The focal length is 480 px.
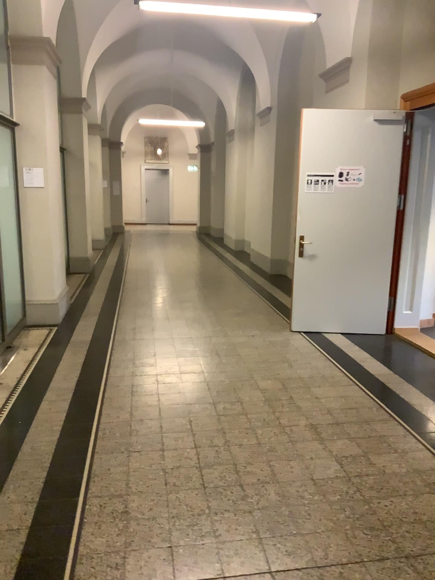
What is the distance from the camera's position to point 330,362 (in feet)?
14.4

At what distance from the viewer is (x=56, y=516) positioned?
2293mm

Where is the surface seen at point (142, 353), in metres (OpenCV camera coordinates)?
(-0.69, 0.66, 4.55)

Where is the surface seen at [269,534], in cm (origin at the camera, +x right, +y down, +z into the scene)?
(24, 115, 220)

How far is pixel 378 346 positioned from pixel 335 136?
2191 millimetres

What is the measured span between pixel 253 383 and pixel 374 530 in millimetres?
1768

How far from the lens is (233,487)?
2541mm

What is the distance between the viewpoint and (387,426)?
10.6ft

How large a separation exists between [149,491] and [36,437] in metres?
0.93

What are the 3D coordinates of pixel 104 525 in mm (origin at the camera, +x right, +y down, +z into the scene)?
(-520, 1121, 2238)

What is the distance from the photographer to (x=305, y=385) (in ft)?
12.8

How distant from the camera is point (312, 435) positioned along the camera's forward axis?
3.10 meters

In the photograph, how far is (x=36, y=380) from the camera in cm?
389

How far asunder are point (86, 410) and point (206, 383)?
99cm

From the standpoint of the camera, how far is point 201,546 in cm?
213

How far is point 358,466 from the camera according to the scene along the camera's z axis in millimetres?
2748

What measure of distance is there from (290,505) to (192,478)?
0.54 metres
